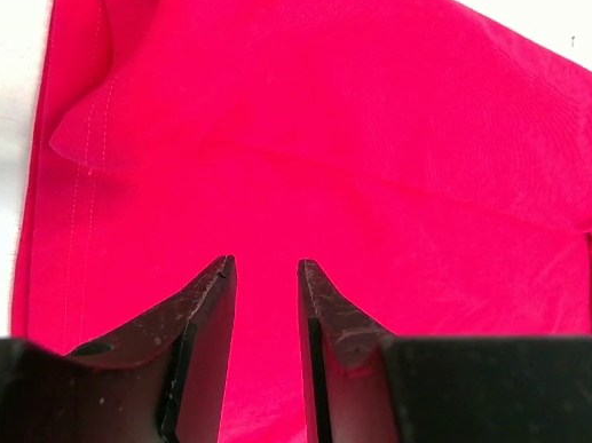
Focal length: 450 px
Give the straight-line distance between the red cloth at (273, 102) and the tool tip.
Approx. 0.088 m
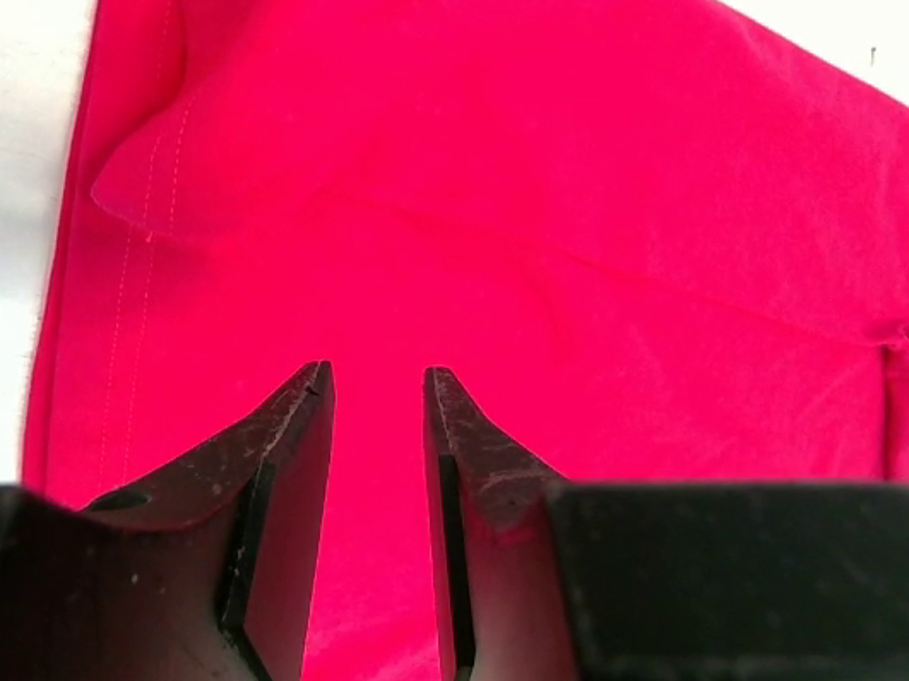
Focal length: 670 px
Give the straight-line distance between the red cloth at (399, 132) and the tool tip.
Approx. 0.086 m
